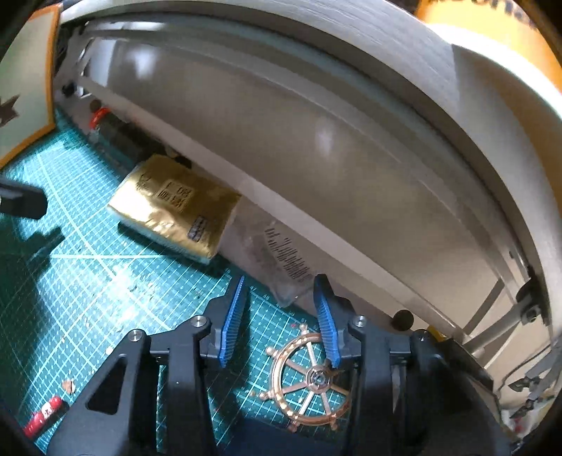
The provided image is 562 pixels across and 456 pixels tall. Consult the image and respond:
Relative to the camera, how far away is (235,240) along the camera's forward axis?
0.440 ft

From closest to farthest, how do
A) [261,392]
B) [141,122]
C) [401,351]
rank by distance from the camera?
[401,351], [261,392], [141,122]

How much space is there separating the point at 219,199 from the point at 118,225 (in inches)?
2.78

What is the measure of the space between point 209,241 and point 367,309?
0.391 ft

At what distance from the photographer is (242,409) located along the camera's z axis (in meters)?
0.079

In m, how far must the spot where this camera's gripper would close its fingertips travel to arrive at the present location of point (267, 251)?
0.023

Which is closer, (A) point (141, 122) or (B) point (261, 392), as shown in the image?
(B) point (261, 392)

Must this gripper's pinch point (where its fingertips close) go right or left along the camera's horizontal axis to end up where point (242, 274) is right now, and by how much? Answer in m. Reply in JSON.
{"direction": "left", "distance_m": 0.023}

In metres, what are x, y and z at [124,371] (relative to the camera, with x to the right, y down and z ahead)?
(-0.055, 0.052, 0.049)

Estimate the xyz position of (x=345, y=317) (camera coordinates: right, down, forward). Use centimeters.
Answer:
(2.9, 4.0, 8.5)

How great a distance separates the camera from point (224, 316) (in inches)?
3.31

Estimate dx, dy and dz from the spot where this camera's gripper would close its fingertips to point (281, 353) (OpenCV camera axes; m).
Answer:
(0.000, 0.033, -0.026)

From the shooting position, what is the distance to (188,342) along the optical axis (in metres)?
0.065

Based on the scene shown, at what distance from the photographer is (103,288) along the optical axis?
0.086 metres

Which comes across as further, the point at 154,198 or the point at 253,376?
the point at 154,198

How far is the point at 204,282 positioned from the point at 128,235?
0.188ft

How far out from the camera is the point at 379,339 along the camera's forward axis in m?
0.067

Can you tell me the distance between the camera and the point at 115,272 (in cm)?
9.5

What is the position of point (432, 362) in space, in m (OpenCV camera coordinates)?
(0.057, 0.051, 0.053)

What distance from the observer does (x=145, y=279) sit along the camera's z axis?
10.2cm

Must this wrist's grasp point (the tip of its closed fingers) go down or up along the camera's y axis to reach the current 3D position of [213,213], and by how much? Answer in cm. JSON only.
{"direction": "up", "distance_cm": 4.4}

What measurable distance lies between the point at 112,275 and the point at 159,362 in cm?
6.1

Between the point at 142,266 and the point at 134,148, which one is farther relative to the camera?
the point at 134,148

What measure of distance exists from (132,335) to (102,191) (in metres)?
0.113

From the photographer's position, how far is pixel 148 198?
11.4 cm

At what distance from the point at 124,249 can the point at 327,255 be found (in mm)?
135

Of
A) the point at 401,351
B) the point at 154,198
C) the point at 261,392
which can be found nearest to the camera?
the point at 401,351
